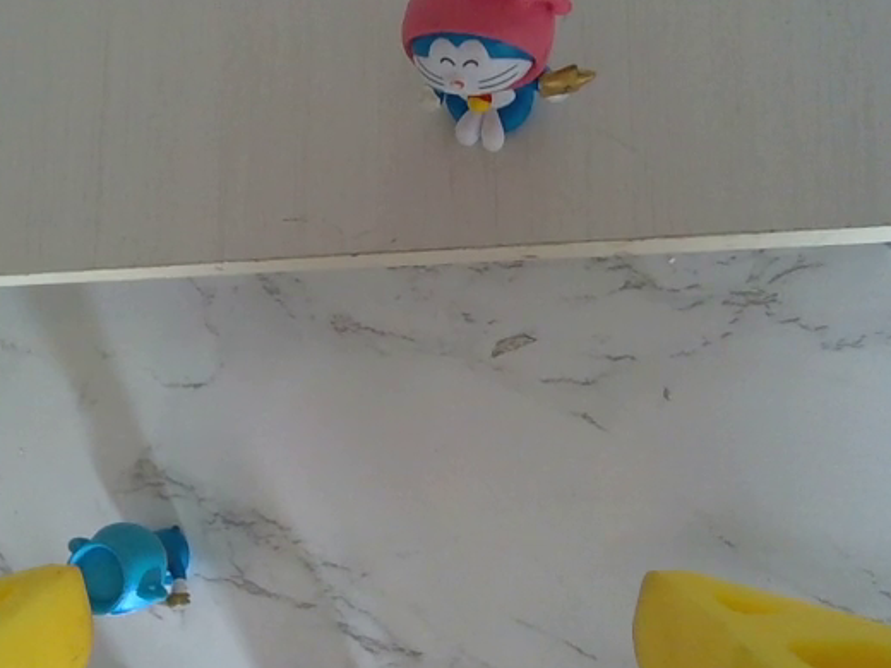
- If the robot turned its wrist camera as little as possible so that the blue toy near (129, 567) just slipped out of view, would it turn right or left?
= right
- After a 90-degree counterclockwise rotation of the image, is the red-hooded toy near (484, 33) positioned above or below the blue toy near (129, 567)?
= above
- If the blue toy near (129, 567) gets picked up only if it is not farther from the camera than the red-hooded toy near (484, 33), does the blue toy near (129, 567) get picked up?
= no
